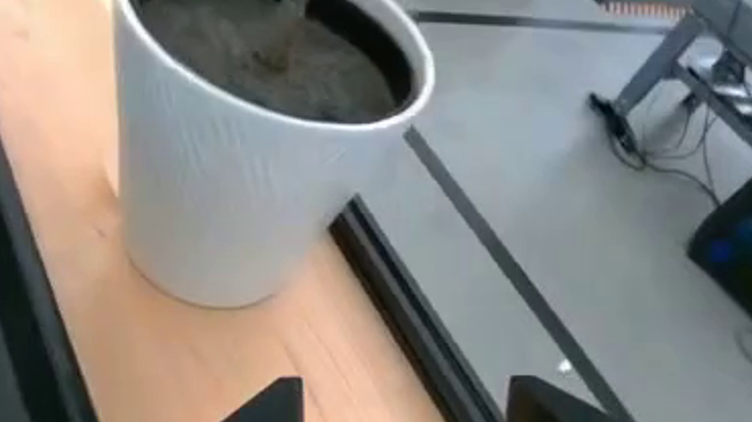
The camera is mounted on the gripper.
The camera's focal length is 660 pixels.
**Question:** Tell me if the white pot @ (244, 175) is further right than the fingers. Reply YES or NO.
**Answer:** NO.

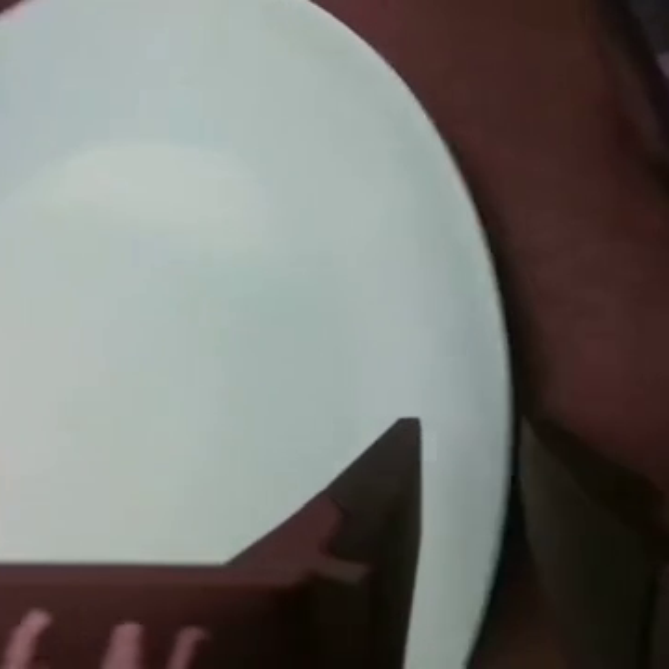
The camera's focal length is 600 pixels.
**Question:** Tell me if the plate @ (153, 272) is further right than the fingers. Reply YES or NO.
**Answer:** NO.

